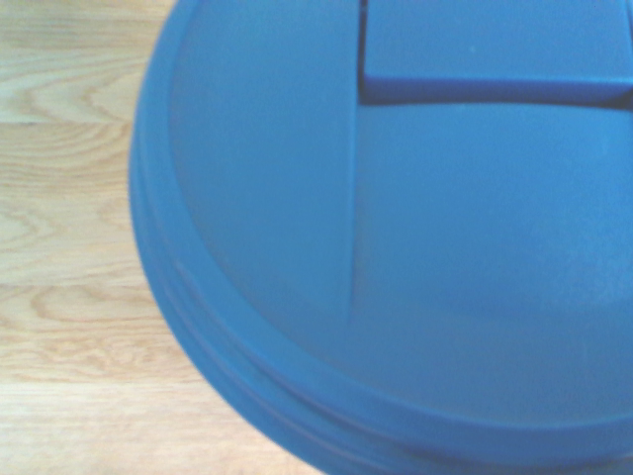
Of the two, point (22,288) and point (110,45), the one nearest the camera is point (22,288).
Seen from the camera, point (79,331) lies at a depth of 30 centimeters.
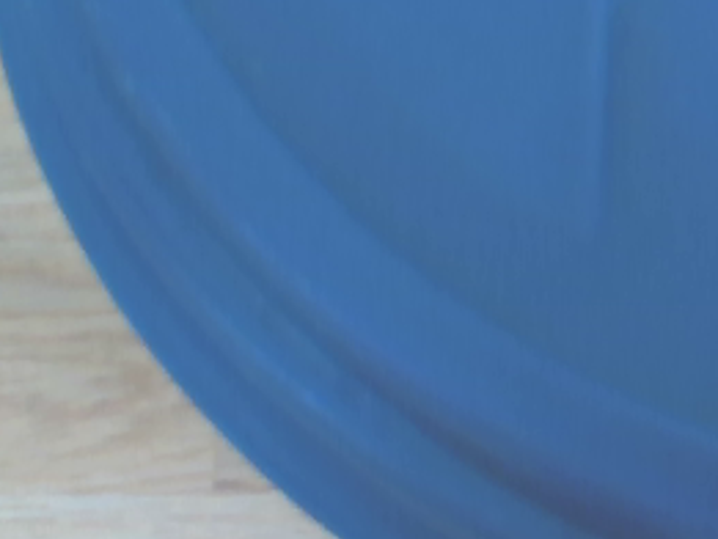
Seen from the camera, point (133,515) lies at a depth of 30 centimeters.
